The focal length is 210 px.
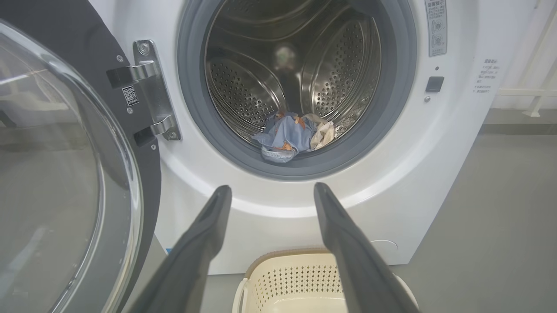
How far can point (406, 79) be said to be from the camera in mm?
282

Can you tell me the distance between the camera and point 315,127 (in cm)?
40.4

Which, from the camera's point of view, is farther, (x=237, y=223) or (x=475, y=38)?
(x=237, y=223)

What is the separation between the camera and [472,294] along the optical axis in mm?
432

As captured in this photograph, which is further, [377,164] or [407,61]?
[377,164]

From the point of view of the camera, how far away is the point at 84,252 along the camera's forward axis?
0.20 meters

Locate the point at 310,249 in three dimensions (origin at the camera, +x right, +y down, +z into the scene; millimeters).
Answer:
(69, 201, 426)

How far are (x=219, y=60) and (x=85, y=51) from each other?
36.7 centimetres

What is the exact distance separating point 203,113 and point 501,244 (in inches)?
31.11

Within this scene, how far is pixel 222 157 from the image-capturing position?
1.133ft

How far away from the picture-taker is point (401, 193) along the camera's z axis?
0.37m

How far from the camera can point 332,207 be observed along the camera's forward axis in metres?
0.08

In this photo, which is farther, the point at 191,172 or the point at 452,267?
the point at 452,267

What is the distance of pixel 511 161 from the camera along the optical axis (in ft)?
2.71

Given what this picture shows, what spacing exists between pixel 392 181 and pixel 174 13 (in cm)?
39.8

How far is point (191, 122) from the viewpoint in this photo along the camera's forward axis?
30.7cm

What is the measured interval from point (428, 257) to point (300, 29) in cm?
63.8

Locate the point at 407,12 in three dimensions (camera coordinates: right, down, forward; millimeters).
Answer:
(155, -161, 241)

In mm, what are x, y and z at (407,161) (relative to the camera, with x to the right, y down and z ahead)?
(219, 20, 347)

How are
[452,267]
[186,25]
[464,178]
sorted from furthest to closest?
[464,178]
[452,267]
[186,25]

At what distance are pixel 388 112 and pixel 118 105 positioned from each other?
34.1 centimetres

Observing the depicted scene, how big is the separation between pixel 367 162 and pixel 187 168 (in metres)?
0.30

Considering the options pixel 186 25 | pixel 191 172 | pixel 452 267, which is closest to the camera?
pixel 186 25
